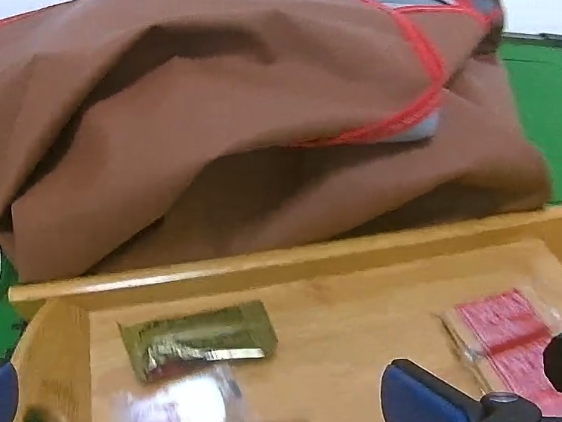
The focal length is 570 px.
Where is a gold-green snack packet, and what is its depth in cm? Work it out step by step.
Pixel: (162, 349)
Opposite edges: (128, 355), (272, 327)
Apparent span = sqrt((272 - 128)^2 + (355 - 327)^2) = 147 px
Physical span ≈ 7.2 cm
Depth = focal length * physical span / apparent span = 570 * 7.2 / 147 = 27.9 cm
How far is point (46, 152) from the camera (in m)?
0.30
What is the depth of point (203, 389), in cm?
23.8
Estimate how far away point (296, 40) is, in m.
0.32
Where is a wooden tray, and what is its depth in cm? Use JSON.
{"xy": [356, 304], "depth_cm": 29.7}
